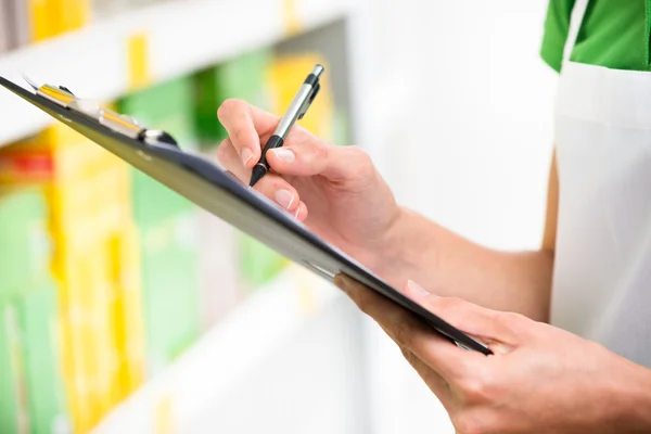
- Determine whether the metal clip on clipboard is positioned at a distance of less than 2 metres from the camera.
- yep
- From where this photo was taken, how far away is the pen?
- 1.13 metres
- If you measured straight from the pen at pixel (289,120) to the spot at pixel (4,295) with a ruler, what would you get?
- 0.32 metres
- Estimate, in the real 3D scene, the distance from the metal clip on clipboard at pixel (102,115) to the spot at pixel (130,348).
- 0.55 metres
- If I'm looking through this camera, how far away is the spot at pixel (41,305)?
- 1.27 metres
